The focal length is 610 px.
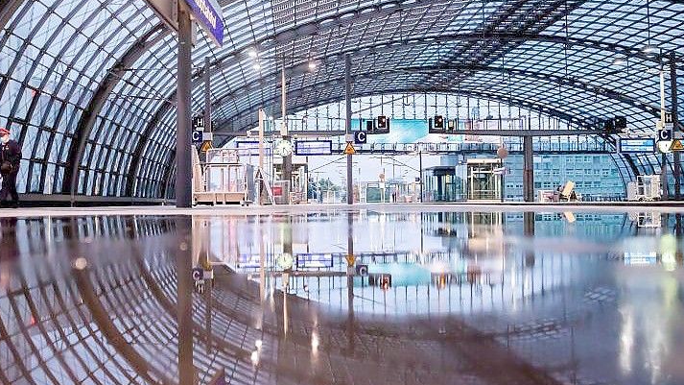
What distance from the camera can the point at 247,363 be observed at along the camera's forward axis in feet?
3.73

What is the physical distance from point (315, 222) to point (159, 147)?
4478 centimetres

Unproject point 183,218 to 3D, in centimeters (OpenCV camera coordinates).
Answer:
(-256, 42, 999)

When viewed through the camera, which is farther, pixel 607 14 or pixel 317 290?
pixel 607 14

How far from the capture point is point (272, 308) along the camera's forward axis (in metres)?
1.73

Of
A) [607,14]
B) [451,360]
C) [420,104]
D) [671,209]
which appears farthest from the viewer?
[420,104]

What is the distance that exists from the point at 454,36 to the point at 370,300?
3752 cm

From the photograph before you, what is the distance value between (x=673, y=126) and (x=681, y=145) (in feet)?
4.05

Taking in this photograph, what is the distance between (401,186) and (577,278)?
143 ft

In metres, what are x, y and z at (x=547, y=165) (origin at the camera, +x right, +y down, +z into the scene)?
(22.59, -2.96, 67.02)

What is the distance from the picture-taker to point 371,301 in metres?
1.82

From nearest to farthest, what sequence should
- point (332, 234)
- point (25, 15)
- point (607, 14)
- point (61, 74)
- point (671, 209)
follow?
point (332, 234)
point (671, 209)
point (25, 15)
point (61, 74)
point (607, 14)

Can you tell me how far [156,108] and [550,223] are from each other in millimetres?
40508

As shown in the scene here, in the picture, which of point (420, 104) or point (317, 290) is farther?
point (420, 104)

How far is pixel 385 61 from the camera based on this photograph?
4997 centimetres

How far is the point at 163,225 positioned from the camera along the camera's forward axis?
764 centimetres

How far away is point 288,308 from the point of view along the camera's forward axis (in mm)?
1725

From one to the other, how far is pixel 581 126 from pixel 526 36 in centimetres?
2431

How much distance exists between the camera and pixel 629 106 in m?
56.8

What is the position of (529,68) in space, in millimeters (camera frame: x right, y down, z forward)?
(15732, -10405, 51243)

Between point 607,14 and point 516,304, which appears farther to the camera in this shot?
point 607,14

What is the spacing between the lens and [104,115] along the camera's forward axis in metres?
36.2

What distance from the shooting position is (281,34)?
36950mm
